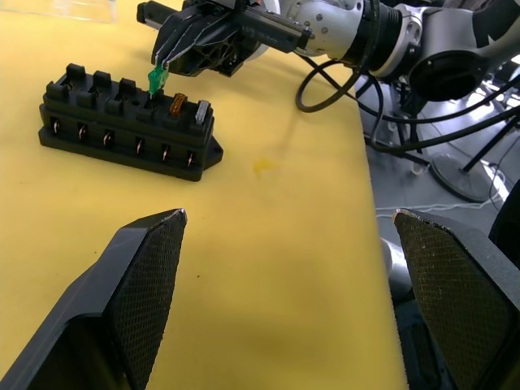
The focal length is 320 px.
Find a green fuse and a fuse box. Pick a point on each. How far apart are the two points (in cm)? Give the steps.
Green fuse: pixel (156, 77), depth: about 17.5 cm
Fuse box: pixel (131, 131), depth: about 18.8 cm
Gap in the image plane: about 3.3 cm
Depth gap = 18.8 - 17.5 = 1.3 cm
Distance = sqrt(gap in the image plane^2 + depth gap^2) = sqrt(3.3^2 + 1.3^2) = 3.5 cm
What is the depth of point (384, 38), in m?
0.29
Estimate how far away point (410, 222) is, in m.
0.10
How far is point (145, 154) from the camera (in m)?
0.20
